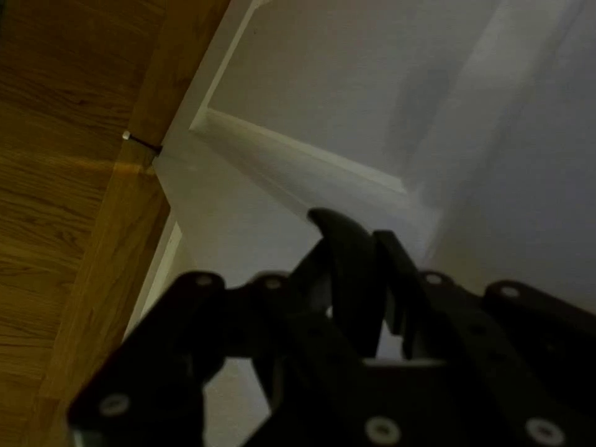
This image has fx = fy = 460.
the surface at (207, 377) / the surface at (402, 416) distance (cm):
4.3
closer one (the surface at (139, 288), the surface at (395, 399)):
surface at (395, 399)
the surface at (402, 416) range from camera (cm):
7.5
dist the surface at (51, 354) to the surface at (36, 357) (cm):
3.0
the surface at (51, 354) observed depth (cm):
100.0
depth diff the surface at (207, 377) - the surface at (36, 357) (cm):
-89.3
